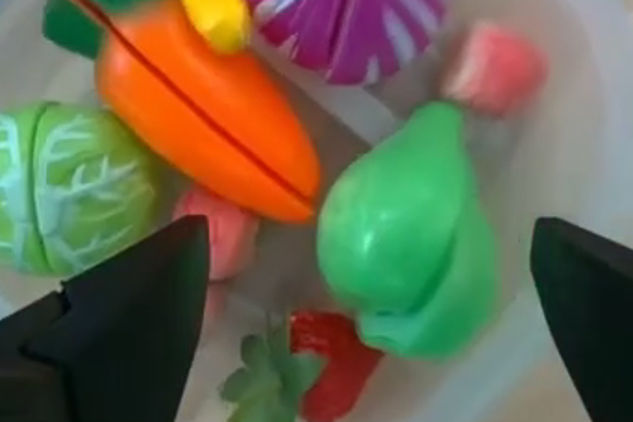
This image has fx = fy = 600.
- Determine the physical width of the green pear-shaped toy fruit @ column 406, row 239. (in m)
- 0.043 meters
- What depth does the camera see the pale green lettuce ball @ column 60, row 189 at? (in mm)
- 150 millimeters
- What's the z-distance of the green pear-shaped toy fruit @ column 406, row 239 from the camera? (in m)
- 0.143 meters
